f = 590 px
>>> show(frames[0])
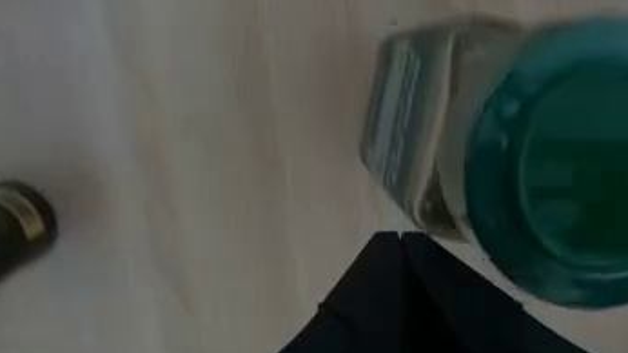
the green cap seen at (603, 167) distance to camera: 8.2 cm.
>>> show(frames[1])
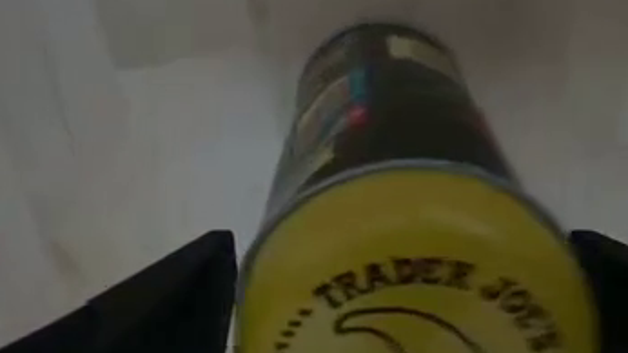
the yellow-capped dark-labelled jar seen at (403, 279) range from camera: 7.2 cm.
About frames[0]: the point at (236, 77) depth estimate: 18.4 cm.
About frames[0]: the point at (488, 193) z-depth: 8.2 cm.
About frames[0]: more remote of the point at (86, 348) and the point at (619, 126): The point at (86, 348).
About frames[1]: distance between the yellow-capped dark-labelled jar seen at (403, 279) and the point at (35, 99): 14.5 cm.
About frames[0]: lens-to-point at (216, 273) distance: 19.4 cm.
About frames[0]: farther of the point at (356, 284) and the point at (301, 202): The point at (301, 202).
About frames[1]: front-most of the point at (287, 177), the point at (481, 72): The point at (287, 177).
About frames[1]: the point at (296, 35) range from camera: 16.4 cm.
